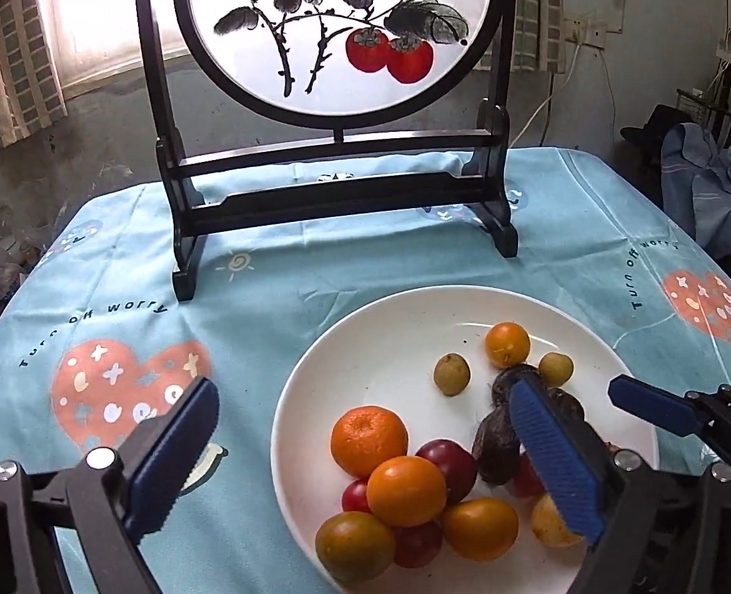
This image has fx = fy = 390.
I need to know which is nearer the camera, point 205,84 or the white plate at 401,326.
the white plate at 401,326
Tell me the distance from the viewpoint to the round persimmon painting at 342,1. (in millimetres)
263 mm
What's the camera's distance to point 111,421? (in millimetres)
240 mm
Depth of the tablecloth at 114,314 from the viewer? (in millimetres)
323 mm
